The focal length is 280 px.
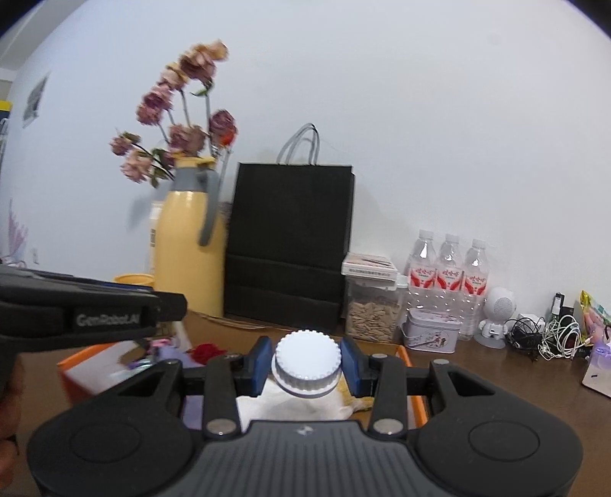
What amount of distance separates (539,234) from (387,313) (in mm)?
452

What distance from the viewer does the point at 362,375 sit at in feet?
0.321

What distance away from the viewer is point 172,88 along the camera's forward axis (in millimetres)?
453

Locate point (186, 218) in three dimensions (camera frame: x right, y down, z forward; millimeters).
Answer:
(-203, -97, 448)

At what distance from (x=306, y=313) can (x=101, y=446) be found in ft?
1.717

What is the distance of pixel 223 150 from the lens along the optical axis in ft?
1.489

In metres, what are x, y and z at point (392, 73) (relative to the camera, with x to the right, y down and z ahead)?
(0.209, -0.491, 0.537)

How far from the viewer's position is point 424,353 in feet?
1.600

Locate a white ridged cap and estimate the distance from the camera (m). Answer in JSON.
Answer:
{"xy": [307, 354], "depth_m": 0.139}

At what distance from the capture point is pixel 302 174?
533mm

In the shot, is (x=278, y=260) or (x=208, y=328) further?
(x=278, y=260)

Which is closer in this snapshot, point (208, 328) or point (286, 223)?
point (208, 328)

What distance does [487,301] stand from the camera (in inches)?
20.98

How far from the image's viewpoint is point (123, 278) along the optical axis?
19.92 inches

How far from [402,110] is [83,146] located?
117.9cm

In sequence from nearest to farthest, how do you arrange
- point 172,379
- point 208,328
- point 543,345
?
point 172,379
point 208,328
point 543,345

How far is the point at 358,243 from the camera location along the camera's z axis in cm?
63.4

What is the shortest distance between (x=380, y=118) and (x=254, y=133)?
0.312 metres
